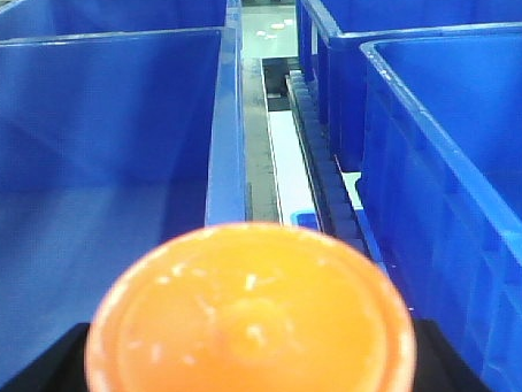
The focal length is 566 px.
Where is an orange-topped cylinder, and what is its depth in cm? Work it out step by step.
Pixel: (249, 338)
Opposite edges: (87, 359), (415, 359)
Size in pixels = 415 - 87 = 328 px
Real size ≈ 4.7 cm
Depth = focal length · real size / size in pixels = 566 · 4.7 / 328 = 8.1 cm
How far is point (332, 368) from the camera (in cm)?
7.9
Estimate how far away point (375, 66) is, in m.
0.489
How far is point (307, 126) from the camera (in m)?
0.756
